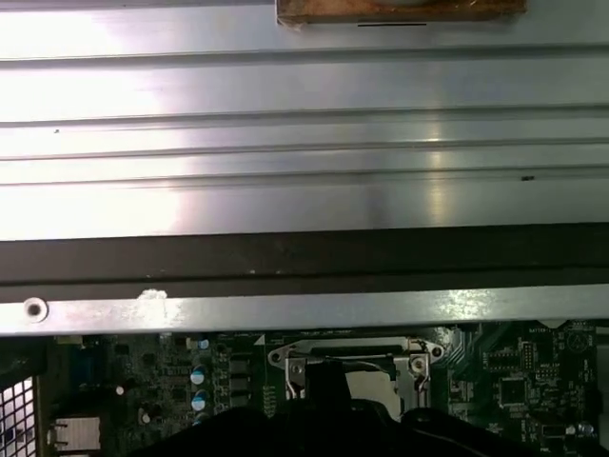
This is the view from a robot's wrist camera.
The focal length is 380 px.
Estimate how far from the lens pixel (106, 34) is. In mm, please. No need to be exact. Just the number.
241
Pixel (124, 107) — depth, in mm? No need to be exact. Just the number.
243
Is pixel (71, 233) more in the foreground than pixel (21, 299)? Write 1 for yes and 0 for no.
0
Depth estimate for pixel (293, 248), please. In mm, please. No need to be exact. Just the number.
70
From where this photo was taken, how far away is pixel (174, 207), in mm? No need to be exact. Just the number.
252
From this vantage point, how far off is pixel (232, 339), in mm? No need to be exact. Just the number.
220
